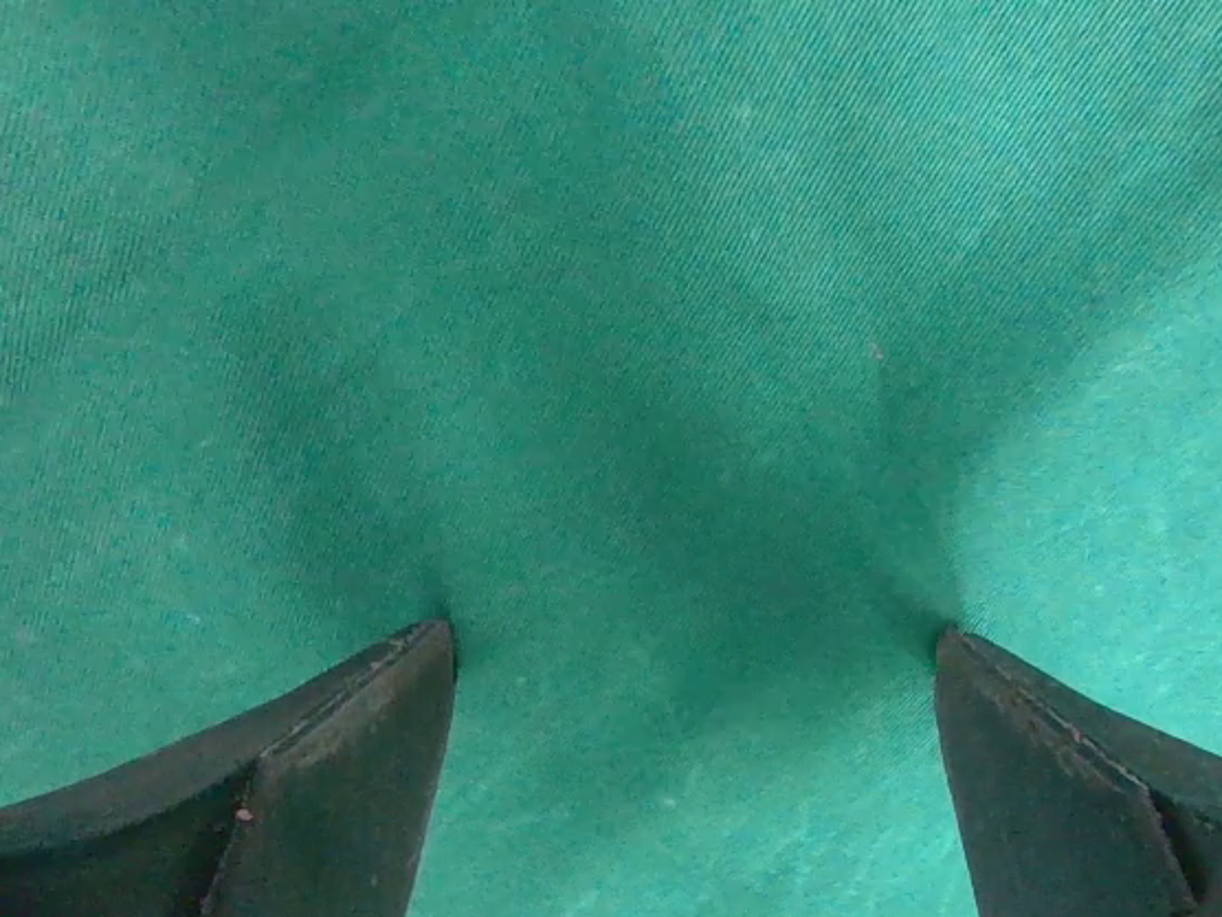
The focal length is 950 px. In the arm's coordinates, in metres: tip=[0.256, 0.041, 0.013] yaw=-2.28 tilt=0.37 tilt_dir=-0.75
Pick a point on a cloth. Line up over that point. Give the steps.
Cloth: pixel (717, 339)
Spot straight below the gripper: (691, 639)
Gap right in the image ≈ 0.005 m
Gap up in the image ≈ 0.050 m
Image right, in the arm's axes = (cos(yaw), sin(yaw)) = (cos(-2.28), sin(-2.28)) = (-0.651, -0.759)
Image up, in the arm's axes = (-sin(yaw), cos(yaw)) = (0.759, -0.651)
Move = gap right × image right + gap up × image up = 0.005 × (-0.651, -0.759) + 0.050 × (0.759, -0.651) = (0.035, -0.036) m
Target = tip + move = (0.256, 0.041) + (0.035, -0.036) = (0.291, 0.005) m
Distance to move = √(0.035² + (-0.036)²) = 0.050 m
Lined up before the move (within 0.02 m)? 0.050 ≥ 0.02, so no
